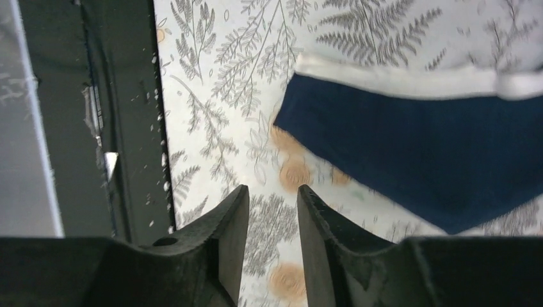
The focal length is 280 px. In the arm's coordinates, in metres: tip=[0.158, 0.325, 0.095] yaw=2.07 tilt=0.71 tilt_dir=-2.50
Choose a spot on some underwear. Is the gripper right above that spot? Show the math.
Underwear: pixel (430, 133)
Where the gripper would land: (286, 159)
Error right in the image ≈ 0.114 m
Error up in the image ≈ 0.022 m
Image right, in the arm's axes = (cos(yaw), sin(yaw)) = (cos(2.07), sin(2.07)) = (-0.479, 0.878)
Image up, in the arm's axes = (-sin(yaw), cos(yaw)) = (-0.878, -0.479)
Move = error right × image right + error up × image up = 0.114 × (-0.479, 0.878) + 0.022 × (-0.878, -0.479) = (-0.074, 0.090) m
New position = tip + move = (0.158, 0.325) + (-0.074, 0.090) = (0.084, 0.415) m
Length of the move = √((-0.074)² + 0.090²) = 0.117 m
Lined up (within 0.02 m)? 0.117 ≥ 0.02, so no
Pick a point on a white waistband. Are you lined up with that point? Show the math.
White waistband: pixel (470, 81)
Where the gripper would land: (286, 159)
Error right in the image ≈ 0.141 m
Error up in the image ≈ 0.063 m
Image right, in the arm's axes = (cos(yaw), sin(yaw)) = (cos(2.07), sin(2.07)) = (-0.479, 0.878)
Image up, in the arm's axes = (-sin(yaw), cos(yaw)) = (-0.878, -0.479)
Move = error right × image right + error up × image up = 0.141 × (-0.479, 0.878) + 0.063 × (-0.878, -0.479) = (-0.123, 0.094) m
New position = tip + move = (0.158, 0.325) + (-0.123, 0.094) = (0.035, 0.419) m
Length of the move = √((-0.123)² + 0.094²) = 0.155 m
Lined up (within 0.02 m)? 0.155 ≥ 0.02, so no
